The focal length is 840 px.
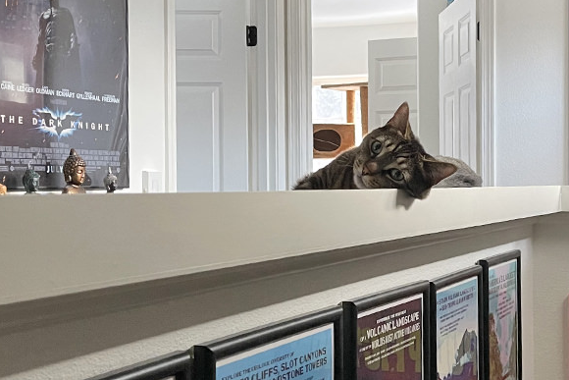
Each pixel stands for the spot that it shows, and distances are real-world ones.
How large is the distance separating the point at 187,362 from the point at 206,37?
341 cm

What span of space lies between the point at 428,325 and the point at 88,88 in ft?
5.56

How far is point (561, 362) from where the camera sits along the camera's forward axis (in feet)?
7.57

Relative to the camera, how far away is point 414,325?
5.02 feet

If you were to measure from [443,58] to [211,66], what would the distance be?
4.25 feet

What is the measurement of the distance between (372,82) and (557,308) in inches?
161

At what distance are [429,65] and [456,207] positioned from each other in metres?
4.01

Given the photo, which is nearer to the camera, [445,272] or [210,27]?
[445,272]

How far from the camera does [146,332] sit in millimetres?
926

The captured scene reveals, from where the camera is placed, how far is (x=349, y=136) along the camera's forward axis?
26.3 feet

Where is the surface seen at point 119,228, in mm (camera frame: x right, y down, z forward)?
(-128, 30, 685)

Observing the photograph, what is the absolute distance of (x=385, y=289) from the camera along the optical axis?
4.85 feet

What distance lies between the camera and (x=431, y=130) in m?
5.38

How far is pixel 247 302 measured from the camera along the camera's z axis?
1105 mm

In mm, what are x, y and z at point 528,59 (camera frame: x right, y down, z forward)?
(1107, -594, 3730)

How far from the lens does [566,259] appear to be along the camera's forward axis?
231cm

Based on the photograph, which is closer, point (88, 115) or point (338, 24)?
point (88, 115)

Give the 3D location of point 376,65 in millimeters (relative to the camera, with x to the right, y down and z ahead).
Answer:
(688, -931, 6259)

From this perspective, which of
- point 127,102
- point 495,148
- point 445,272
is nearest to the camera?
point 445,272

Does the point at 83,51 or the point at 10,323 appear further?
the point at 83,51

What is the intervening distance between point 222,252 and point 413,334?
2.58 ft

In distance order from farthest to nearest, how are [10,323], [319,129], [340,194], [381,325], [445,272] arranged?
[319,129] → [445,272] → [381,325] → [340,194] → [10,323]

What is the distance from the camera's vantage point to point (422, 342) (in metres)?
1.57
